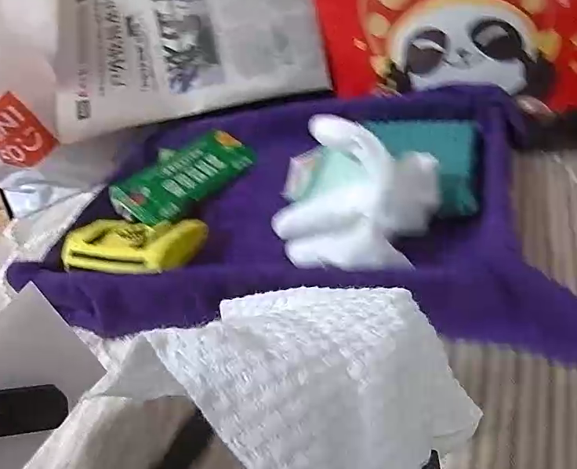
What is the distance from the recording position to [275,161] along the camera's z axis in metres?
0.409

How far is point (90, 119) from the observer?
438mm

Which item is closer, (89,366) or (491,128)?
(89,366)

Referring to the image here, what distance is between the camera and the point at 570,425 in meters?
0.167

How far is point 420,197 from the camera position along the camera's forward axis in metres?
0.264

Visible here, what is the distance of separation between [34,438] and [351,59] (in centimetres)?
35.1

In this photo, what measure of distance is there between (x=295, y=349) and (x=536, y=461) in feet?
0.468

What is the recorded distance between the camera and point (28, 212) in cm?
55.1

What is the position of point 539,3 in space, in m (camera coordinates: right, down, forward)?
(0.167, -0.180, 0.291)

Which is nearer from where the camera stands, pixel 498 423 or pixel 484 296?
pixel 498 423

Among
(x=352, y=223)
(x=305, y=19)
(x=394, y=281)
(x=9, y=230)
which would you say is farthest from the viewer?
(x=9, y=230)

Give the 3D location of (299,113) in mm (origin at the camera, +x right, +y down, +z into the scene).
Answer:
(6, -105, 412)

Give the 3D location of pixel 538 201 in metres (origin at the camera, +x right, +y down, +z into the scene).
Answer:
(0.162, -0.028, 0.288)

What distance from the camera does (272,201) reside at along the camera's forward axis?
362 millimetres

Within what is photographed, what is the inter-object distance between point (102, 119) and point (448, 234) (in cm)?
34.5

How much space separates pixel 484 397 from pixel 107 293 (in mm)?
230

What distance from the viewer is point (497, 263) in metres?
0.201

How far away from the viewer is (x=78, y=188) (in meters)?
0.527

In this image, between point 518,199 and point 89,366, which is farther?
point 518,199

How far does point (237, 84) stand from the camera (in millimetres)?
433

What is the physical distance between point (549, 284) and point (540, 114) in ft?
0.669

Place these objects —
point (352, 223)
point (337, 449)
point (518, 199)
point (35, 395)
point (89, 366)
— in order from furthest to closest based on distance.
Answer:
point (518, 199)
point (352, 223)
point (89, 366)
point (35, 395)
point (337, 449)

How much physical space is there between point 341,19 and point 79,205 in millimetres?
333
